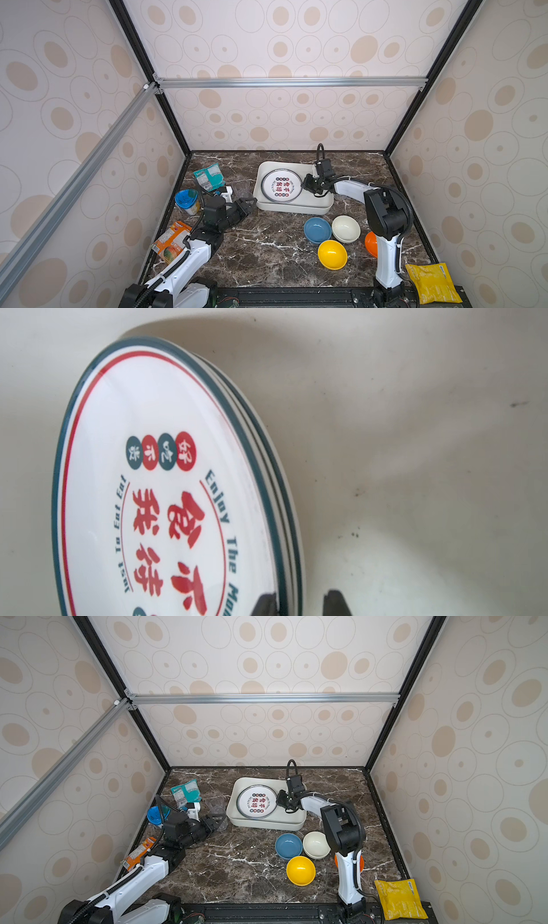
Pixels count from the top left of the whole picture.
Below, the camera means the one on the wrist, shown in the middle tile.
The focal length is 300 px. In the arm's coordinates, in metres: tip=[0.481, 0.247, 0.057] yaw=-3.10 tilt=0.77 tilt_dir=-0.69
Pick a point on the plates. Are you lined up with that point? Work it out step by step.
Plates: at (151, 519)
Going straight down, the gripper lands at: (305, 602)
Error right in the picture ≈ -0.109 m
Error up in the picture ≈ 0.009 m
Picture right, in the arm's axes = (cos(yaw), sin(yaw)) = (cos(-3.10), sin(-3.10)) = (-0.999, -0.042)
Picture up, in the arm's axes = (-sin(yaw), cos(yaw)) = (0.042, -0.999)
Move = error right × picture right + error up × picture up = -0.109 × (-0.999, -0.042) + 0.009 × (0.042, -0.999) = (0.109, -0.004) m
Goal = tip + move = (0.481, 0.247) + (0.109, -0.004) = (0.590, 0.243) m
Length of the move = √(0.109² + (-0.004)²) = 0.109 m
Lined up (within 0.02 m)? 0.109 ≥ 0.02, so no
